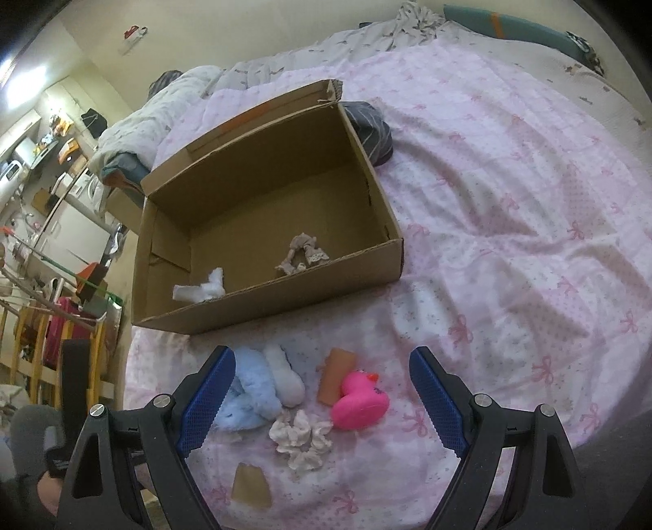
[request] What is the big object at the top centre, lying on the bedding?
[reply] a cardboard box
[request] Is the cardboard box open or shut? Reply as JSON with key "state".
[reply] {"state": "open"}
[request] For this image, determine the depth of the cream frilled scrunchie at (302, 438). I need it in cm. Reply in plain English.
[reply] It's 17.8 cm away.
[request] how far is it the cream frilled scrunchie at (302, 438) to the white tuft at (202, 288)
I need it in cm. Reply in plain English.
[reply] I'd say 21.4 cm.
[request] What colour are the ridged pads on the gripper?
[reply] blue
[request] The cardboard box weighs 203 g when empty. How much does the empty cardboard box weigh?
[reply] The empty cardboard box weighs 203 g.
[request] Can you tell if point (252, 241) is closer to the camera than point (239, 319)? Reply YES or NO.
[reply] NO.
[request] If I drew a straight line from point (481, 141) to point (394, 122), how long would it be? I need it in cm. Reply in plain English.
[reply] That's roughly 15.0 cm.
